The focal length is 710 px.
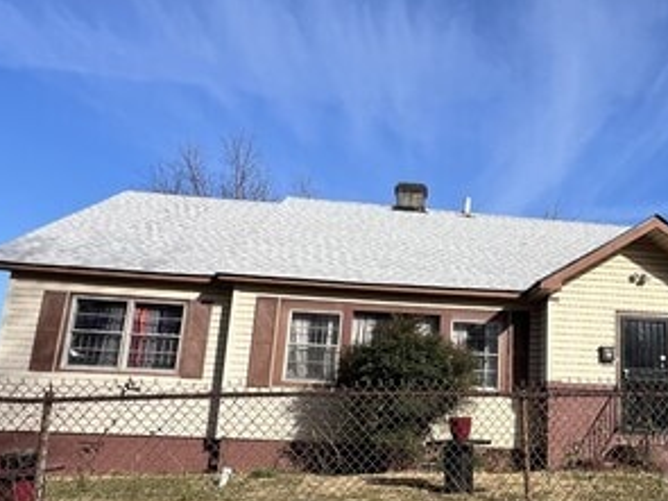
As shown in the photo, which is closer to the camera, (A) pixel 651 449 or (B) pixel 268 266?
(A) pixel 651 449

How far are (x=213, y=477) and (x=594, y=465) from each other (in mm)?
6427

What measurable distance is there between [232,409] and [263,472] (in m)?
1.30

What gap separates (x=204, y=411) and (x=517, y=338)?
5890 millimetres

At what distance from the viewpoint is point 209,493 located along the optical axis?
34.4 ft

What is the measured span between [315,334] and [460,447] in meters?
4.64

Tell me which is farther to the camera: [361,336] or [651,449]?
[361,336]

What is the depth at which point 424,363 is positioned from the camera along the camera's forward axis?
11977mm

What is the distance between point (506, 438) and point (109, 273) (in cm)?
774

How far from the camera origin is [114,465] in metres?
13.2

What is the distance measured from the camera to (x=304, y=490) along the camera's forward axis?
10342 mm

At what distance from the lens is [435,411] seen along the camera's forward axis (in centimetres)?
1224

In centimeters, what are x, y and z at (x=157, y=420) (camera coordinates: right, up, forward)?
(-298, -304, 1326)

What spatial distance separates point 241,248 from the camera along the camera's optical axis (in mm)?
14843

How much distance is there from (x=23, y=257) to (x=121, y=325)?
1.95 meters

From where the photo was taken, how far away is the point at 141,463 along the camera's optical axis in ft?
43.1

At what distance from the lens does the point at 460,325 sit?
13477 mm

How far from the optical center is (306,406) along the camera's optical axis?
1316cm

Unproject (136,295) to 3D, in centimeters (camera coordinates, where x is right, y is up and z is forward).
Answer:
(-344, -88, 1392)

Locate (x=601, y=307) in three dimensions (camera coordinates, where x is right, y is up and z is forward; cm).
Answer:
(498, -108, 1250)
